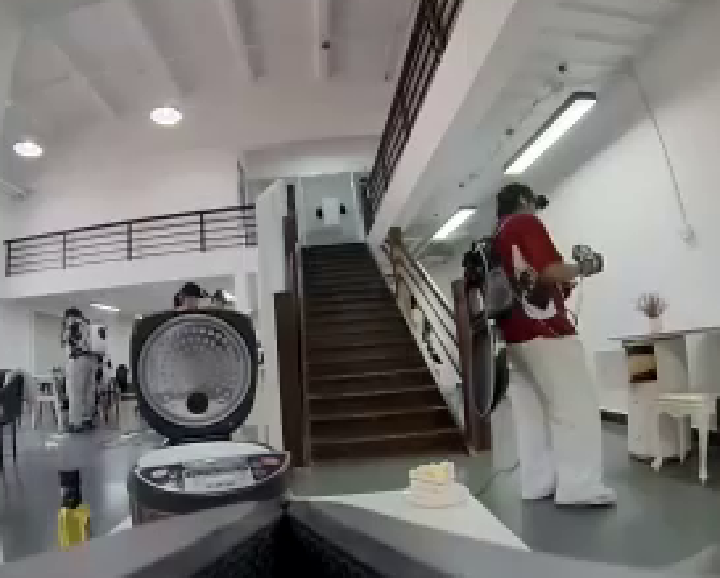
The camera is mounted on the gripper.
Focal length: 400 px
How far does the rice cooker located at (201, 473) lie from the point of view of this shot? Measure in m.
Roughly 0.450 meters
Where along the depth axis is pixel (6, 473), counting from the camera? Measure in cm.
Roughly 219.9 centimeters
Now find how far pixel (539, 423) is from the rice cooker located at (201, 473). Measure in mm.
Roughly 1892 millimeters
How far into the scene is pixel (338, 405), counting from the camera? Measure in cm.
Roughly 333.2 centimeters
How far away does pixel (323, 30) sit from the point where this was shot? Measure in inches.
Roughly 220.3 inches
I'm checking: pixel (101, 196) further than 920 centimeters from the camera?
No
